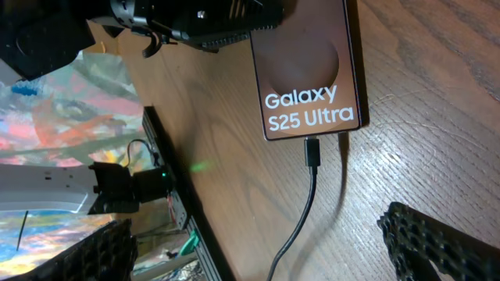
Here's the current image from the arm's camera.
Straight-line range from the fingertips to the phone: sixteen centimetres.
